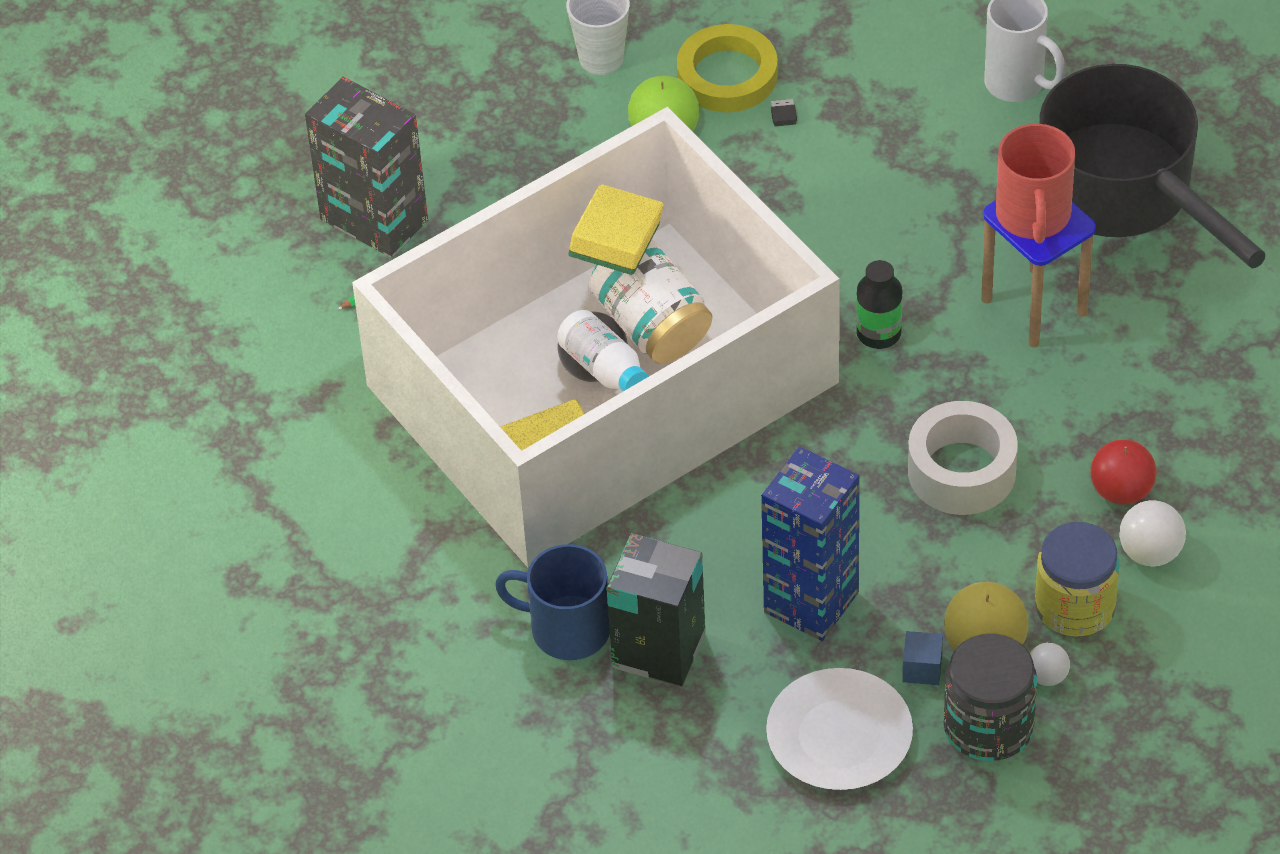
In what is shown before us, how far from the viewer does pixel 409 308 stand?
14.208ft

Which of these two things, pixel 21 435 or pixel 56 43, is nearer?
pixel 21 435

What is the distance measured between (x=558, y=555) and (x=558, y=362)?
316 mm

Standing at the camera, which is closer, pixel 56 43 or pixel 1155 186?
pixel 1155 186

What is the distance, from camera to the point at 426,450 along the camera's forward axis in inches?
170.70

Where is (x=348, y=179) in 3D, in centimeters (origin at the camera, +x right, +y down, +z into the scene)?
(-31.2, -26.5, 444.7)

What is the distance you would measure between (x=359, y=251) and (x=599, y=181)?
299mm

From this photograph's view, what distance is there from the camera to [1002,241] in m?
4.49

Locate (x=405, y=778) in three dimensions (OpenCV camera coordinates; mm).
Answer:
(-231, 346, 4090)

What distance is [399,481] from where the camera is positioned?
431.8 cm

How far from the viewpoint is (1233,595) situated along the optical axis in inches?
164.96

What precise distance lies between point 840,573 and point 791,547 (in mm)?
77

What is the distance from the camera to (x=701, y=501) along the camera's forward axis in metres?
4.29

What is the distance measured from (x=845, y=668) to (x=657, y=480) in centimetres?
30.3

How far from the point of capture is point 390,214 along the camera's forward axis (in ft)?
14.63

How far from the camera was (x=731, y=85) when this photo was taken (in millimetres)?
4613

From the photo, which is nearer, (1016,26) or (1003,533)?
(1003,533)
